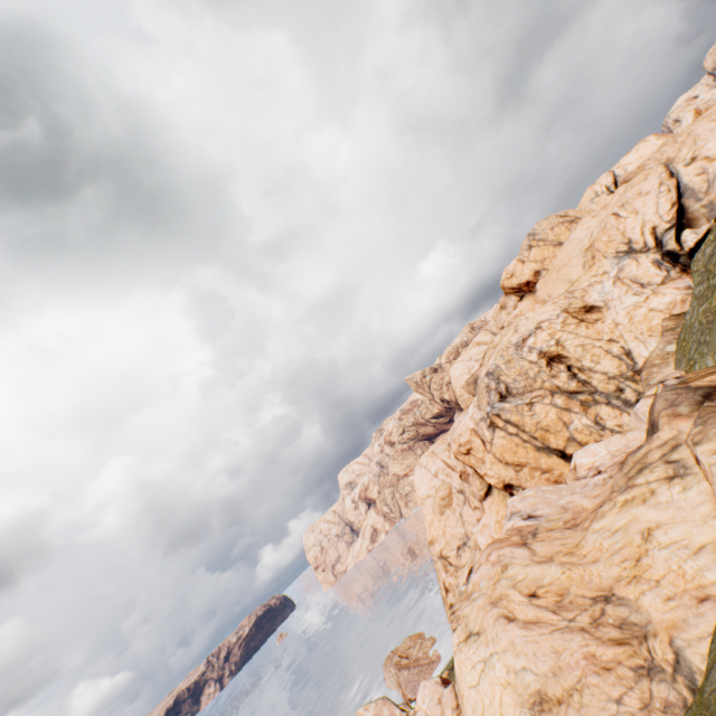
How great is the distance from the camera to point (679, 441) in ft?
53.8

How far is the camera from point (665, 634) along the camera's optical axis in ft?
37.3

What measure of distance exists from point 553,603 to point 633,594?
9.61 ft

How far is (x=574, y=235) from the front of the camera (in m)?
43.9

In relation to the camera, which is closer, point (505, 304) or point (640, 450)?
point (640, 450)

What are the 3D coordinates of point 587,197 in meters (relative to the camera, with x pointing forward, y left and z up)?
(61.22, -39.31, 27.45)

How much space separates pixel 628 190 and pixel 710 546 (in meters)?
35.9

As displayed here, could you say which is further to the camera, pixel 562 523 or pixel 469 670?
pixel 562 523

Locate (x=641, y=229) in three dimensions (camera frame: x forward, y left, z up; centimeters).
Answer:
(3322, -2632, 1189)

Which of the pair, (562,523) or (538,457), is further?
(538,457)

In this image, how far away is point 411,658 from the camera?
5156 centimetres

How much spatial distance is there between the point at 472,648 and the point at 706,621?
27.7ft

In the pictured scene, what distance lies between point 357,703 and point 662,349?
6479 centimetres

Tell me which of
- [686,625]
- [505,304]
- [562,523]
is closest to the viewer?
[686,625]

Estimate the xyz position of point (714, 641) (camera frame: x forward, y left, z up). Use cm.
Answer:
(1030, -1026, -816)

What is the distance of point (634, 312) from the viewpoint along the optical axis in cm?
3241

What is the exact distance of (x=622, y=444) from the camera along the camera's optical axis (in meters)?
23.9

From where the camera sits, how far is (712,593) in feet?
37.9

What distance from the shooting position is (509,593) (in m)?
15.9

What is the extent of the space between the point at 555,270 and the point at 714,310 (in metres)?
26.6

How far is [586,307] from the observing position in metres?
36.1

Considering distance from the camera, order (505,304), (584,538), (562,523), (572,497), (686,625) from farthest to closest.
(505,304) → (572,497) → (562,523) → (584,538) → (686,625)

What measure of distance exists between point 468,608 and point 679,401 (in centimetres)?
1462
